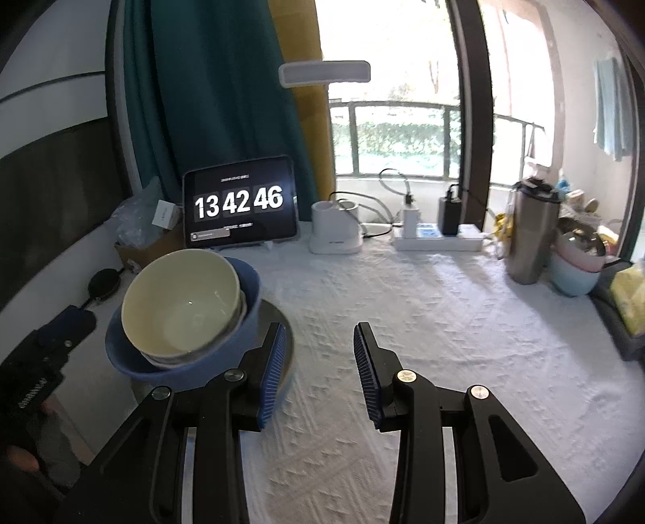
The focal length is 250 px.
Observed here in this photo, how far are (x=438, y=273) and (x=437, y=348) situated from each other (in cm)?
15.6

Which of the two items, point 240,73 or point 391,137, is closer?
point 240,73

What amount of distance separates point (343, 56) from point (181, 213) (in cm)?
186.5

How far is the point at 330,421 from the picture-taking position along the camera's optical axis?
19.6 centimetres

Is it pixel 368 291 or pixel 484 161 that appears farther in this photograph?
pixel 484 161

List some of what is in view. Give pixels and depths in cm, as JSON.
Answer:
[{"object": "tablet clock", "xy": [240, 201], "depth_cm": 47.8}, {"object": "cream bowl", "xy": [181, 302], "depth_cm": 21.9}]

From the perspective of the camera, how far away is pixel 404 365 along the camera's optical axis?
9.40 inches

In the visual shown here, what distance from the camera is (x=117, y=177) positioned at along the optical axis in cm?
41.6

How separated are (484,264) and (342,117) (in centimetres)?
177.2

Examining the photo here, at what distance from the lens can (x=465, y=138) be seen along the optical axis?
0.47m

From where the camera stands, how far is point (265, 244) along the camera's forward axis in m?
0.48

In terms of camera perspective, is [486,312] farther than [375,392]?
Yes

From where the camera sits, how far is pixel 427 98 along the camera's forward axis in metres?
1.49

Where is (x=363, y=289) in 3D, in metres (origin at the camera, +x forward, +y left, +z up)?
(0.360, -0.064, -0.038)

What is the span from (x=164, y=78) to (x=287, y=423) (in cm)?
69.4

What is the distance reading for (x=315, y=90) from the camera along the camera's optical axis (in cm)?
38.4

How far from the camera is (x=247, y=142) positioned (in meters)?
0.49

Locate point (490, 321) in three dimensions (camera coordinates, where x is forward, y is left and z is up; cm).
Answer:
(26.6, -22.6, -7.7)
